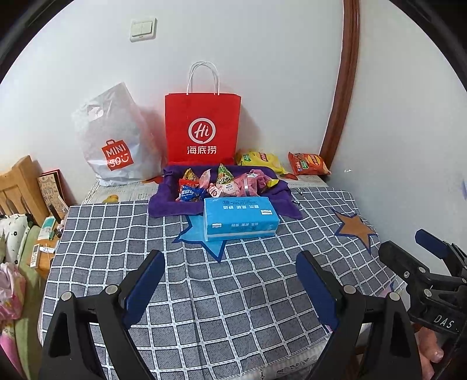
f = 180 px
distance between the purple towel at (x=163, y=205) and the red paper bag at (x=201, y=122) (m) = 0.276
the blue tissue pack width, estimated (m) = 0.091
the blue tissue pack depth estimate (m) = 0.365
